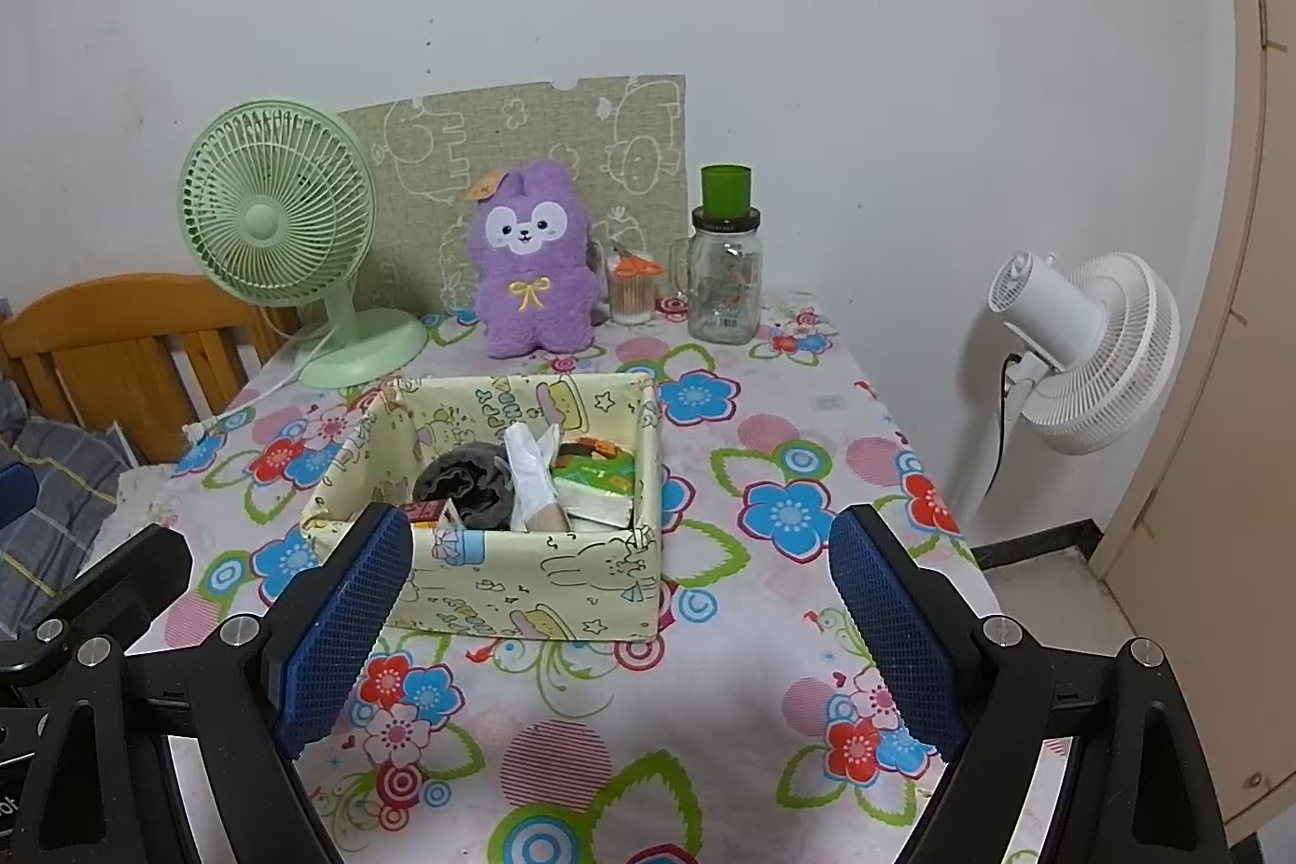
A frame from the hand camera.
Along the image's horizontal, which way should someone push the purple plush toy to move it toward the green desk fan, left or right? left
Suppose the picture is shown in a mirror. Does the green desk fan then appear on the right? yes
